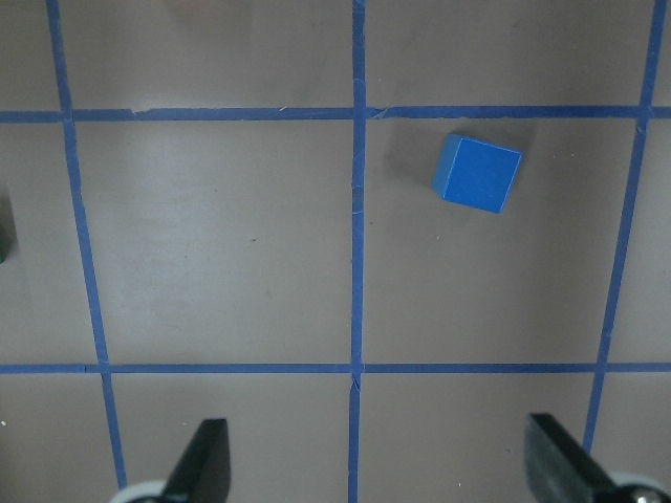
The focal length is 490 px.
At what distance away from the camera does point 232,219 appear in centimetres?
43.2

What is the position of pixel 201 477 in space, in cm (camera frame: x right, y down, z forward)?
(-3.3, 5.5, 11.8)

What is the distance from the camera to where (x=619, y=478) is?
1.665 ft

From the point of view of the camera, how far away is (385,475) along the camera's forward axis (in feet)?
1.671

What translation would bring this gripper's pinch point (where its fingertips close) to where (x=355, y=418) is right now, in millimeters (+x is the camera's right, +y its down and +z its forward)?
(7, 110, 330)

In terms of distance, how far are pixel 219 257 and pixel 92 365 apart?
17.2 cm

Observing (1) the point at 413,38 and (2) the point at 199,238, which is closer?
(1) the point at 413,38

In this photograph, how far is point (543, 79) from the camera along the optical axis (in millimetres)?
396

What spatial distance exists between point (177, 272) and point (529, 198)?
1.054ft

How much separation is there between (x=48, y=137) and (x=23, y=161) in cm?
3.3

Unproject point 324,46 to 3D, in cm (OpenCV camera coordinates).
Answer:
(-1.1, -16.4, 39.1)

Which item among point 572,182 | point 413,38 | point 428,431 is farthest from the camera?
point 428,431

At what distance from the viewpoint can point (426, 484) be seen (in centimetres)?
51.2

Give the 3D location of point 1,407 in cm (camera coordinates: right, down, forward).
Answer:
(-34.0, 15.7, 48.9)

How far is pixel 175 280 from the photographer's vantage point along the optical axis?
1.472 feet

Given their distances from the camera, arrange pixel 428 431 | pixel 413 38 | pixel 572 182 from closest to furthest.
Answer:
pixel 413 38 < pixel 572 182 < pixel 428 431

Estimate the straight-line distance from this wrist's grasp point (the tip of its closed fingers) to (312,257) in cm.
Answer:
28.8

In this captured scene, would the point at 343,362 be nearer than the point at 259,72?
No

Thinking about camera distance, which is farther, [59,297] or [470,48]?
[59,297]

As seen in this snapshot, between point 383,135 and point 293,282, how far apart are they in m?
0.154

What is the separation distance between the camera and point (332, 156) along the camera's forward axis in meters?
0.415

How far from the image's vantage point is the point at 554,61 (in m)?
0.392

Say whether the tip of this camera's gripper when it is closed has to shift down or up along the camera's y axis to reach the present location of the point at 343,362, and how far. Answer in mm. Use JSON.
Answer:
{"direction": "down", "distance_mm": 49}

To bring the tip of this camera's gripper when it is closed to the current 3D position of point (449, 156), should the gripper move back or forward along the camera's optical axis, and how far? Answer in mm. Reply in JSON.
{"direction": "forward", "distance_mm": 221}

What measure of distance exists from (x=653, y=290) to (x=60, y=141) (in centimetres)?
54.4

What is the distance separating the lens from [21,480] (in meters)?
0.516

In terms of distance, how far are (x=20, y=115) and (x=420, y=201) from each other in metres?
0.347
